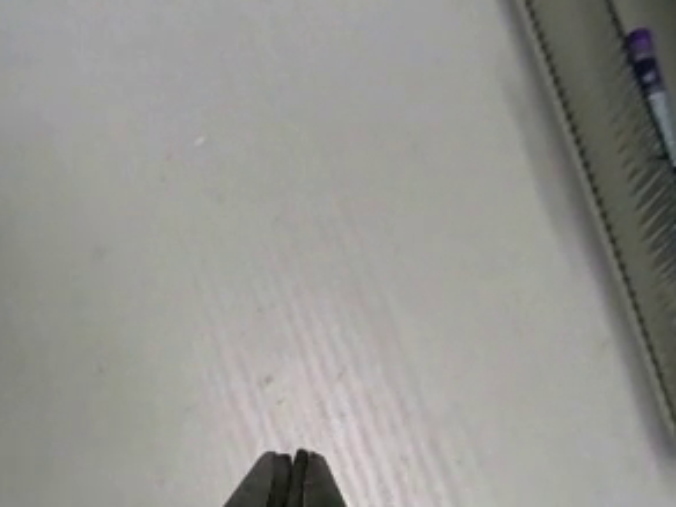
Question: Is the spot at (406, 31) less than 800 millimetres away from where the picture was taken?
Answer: yes

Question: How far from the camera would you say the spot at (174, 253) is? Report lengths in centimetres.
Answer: 30.6 centimetres, roughly.

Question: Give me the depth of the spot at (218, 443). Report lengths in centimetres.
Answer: The camera is 28.0 centimetres from the spot at (218, 443).

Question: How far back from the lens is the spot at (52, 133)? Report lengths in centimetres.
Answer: Estimated at 31.9 centimetres.

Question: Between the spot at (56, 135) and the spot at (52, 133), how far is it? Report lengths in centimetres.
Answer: approx 0.2 centimetres

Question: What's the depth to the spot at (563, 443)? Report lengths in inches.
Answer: Estimated at 11.6 inches.

